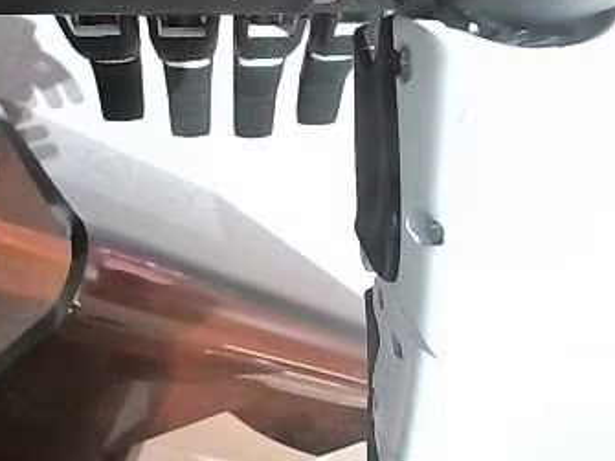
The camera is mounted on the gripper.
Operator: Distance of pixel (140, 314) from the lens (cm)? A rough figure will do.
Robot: About 24 cm.
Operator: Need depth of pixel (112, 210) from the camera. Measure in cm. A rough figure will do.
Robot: Maybe 29 cm.
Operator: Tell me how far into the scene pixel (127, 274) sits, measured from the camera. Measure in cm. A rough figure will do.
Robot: The camera is 24 cm from pixel (127, 274).
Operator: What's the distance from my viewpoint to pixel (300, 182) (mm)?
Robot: The depth is 764 mm.
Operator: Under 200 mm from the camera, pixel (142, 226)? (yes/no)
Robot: no
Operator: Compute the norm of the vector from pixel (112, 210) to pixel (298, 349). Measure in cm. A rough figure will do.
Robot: I'd say 11 cm.
